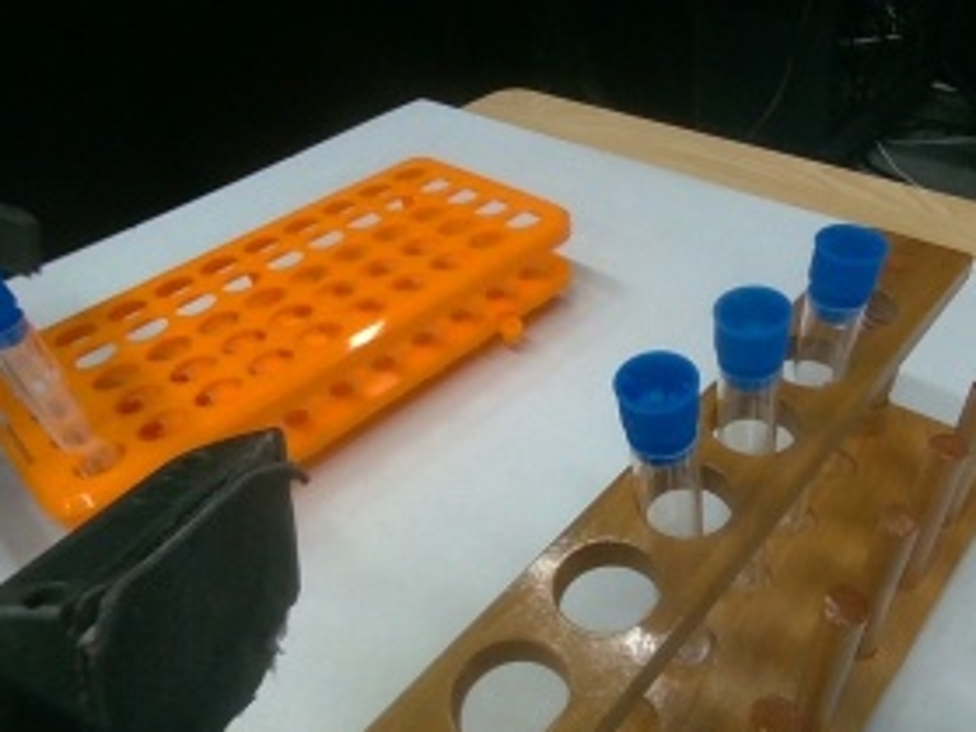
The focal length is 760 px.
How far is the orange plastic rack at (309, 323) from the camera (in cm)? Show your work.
Real size ≈ 24.2 cm
Edges: (18, 468), (566, 210)
Size in pixels = √((566 − 18)² + (468 − 210)²) = 606 px
Depth = focal length × real size ÷ size in pixels = 760 × 24.2 ÷ 606 = 30.3 cm
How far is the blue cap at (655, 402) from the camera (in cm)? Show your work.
Real size ≈ 2.1 cm
Edges: (655, 351), (655, 460)
Size in pixels = 460 − 351 = 109 px
Depth = focal length × real size ÷ size in pixels = 760 × 2.1 ÷ 109 = 14.6 cm
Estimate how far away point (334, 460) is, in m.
0.320
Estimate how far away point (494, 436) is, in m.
0.322
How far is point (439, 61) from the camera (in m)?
1.434
